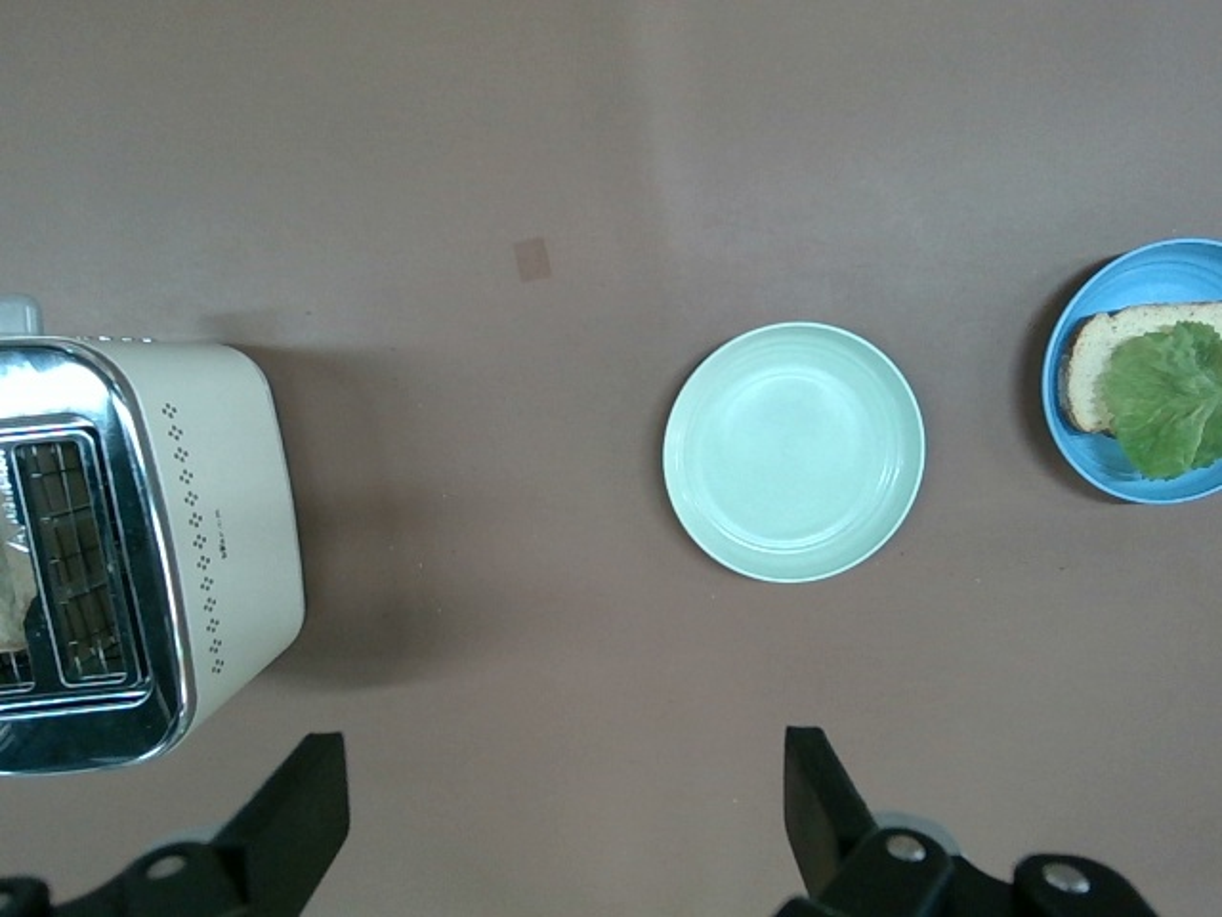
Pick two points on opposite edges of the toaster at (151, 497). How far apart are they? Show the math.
Actual size ≈ 24.9 cm
Edges: (151, 341), (151, 757)
Apparent size = 757 − 341 = 416 px
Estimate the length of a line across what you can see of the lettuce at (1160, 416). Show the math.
Actual size ≈ 11.0 cm
Edges: (1160, 331), (1160, 478)
Apparent size = 478 − 331 = 147 px
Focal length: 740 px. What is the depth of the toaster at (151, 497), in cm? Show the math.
Distance = focal length × actual size / apparent size = 740 × 24.9 / 416 = 44.3 cm
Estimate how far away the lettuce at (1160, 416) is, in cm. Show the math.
Distance = focal length × actual size / apparent size = 740 × 11.0 / 147 = 55.4 cm
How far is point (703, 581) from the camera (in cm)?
59.9
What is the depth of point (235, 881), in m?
0.11
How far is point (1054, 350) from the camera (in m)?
0.56
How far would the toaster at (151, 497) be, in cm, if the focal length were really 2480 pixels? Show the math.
Distance = focal length × actual size / apparent size = 2480 × 24.9 / 416 = 148.4 cm
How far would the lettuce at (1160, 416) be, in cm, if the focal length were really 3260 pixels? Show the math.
Distance = focal length × actual size / apparent size = 3260 × 11.0 / 147 = 243.9 cm
